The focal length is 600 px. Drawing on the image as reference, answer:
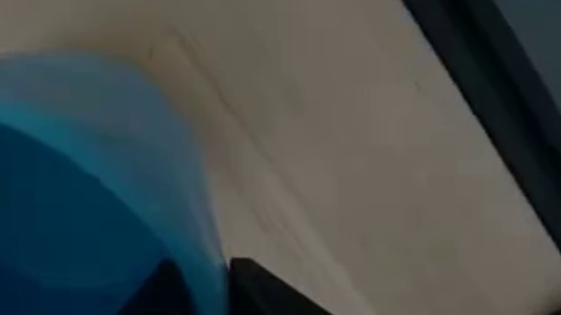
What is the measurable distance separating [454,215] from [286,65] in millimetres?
72

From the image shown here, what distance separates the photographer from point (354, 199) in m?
0.19

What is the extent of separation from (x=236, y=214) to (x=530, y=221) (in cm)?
9.3

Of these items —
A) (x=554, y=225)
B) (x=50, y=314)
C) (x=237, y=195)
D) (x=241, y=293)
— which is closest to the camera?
(x=241, y=293)

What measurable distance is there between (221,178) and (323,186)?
0.03 m

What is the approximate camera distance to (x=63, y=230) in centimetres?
16.6

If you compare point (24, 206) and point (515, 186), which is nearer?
point (24, 206)

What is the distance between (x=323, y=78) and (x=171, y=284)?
0.349 ft

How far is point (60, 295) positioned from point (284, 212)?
7.3 cm

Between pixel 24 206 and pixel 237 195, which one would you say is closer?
pixel 24 206

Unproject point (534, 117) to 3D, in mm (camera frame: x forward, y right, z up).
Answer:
(198, 74, 12)

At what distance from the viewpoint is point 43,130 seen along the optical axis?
7.2cm

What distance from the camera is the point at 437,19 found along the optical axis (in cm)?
18.6

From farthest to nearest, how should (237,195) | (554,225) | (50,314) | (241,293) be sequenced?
1. (554,225)
2. (237,195)
3. (50,314)
4. (241,293)

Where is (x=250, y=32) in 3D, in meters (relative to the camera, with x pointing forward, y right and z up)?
(0.177, -0.009, 0.036)

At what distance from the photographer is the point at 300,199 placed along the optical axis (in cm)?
19.0

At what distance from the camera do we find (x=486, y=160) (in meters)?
0.20

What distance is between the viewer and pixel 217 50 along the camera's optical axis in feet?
0.58

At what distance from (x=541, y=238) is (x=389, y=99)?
6.9cm

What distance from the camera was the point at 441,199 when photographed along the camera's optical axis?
199mm

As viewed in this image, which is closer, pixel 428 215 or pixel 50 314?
pixel 50 314

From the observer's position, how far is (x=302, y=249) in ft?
0.64

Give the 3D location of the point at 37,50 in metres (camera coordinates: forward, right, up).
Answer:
(0.166, -0.070, 0.031)
